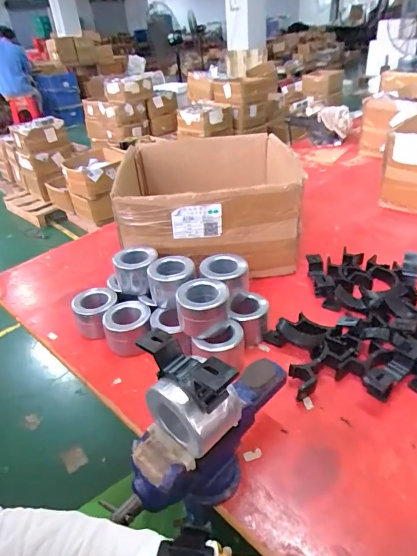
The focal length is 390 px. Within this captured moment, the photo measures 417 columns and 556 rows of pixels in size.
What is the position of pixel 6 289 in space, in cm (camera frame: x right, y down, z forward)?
(-38.7, 2.2, 74.8)

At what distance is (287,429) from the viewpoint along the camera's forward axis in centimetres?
45.4

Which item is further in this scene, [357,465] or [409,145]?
[409,145]

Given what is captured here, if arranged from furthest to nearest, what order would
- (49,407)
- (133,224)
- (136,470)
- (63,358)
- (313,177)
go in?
(49,407) > (313,177) > (133,224) > (63,358) > (136,470)

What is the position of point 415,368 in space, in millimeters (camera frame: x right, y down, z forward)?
(263, 115, 495)

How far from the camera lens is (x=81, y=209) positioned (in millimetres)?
2437

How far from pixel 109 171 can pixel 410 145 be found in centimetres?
172.8

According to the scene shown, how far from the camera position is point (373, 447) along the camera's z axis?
42.0 centimetres

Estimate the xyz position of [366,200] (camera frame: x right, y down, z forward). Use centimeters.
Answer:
(39.8, -19.7, 98.2)

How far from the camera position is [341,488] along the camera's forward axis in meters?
0.39

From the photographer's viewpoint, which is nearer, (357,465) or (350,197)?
(357,465)

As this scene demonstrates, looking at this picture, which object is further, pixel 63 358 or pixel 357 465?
pixel 63 358

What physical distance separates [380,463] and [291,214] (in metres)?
0.39

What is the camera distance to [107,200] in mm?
2159

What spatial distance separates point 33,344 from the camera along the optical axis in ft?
5.71

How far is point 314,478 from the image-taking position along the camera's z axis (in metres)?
0.40

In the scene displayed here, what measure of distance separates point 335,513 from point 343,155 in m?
1.20

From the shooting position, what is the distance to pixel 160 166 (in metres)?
1.00

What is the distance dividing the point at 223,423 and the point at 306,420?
0.17 meters

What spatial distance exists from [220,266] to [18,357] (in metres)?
1.44

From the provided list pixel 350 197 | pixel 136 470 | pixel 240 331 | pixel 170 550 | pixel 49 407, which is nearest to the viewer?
pixel 170 550

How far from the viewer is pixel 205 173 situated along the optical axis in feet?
3.31

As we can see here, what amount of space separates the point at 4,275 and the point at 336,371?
2.133 feet
